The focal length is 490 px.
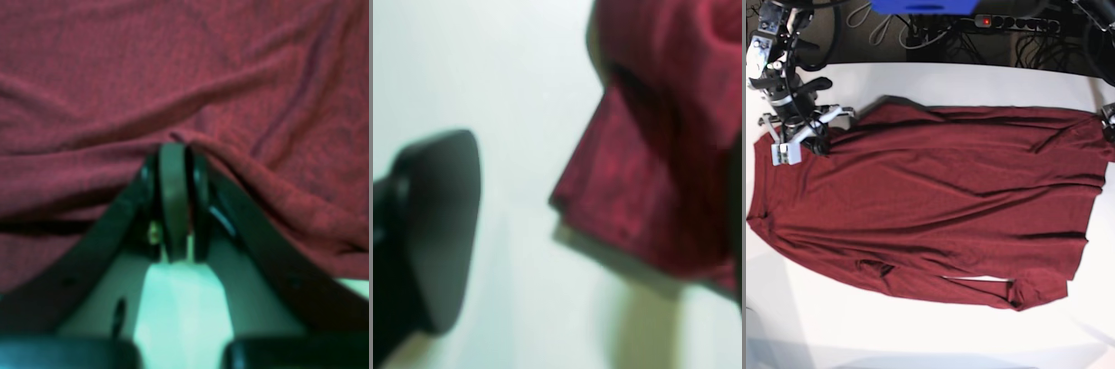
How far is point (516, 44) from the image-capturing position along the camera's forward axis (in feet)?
0.462

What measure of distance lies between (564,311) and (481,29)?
84 mm

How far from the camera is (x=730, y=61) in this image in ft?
0.388

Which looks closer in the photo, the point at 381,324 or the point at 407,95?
the point at 381,324

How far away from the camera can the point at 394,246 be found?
0.081 meters

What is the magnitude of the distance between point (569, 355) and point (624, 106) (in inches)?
2.97

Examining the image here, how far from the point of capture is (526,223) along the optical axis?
0.144 m

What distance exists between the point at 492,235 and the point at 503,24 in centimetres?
6.0

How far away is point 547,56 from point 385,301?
84 mm

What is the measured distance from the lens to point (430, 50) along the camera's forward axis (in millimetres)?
140

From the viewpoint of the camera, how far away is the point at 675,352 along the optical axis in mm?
148

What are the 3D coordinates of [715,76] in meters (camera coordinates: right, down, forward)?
(0.039, -0.027, 0.118)

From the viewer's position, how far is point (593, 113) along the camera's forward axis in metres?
0.142

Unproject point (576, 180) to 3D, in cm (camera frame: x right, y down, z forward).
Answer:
(0.6, -0.1, 14.2)

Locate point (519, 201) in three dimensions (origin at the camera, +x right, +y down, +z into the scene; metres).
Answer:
(-0.010, 0.005, 0.144)

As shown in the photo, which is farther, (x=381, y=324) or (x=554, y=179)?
(x=554, y=179)

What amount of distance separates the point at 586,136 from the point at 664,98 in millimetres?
25

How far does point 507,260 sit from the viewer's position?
14.5cm

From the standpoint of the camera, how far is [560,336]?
0.480 feet
